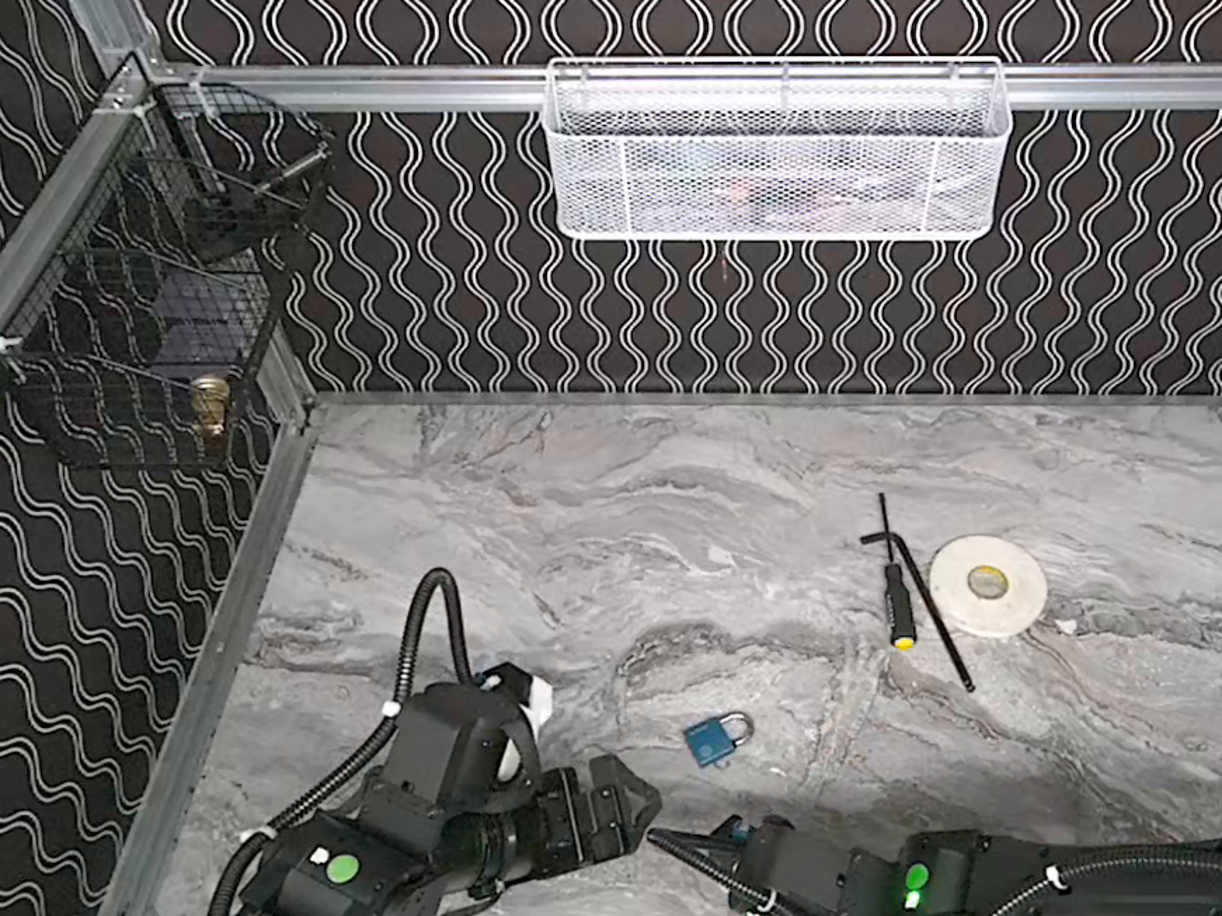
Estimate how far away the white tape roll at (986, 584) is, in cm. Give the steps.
Opposite edges: (944, 542), (1028, 625)
True size ≈ 11.8 cm
Apparent size = √((1028 − 944)² + (625 − 542)²) = 118 px
Focal length ≈ 1050 px
Depth = focal length × true size ÷ apparent size = 1050 × 11.8 ÷ 118 = 105.0 cm
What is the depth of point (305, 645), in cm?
102.1
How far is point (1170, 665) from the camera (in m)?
1.010
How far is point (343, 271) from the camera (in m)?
1.128
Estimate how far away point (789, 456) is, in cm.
117.5
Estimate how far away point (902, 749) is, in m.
0.952
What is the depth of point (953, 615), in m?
1.028
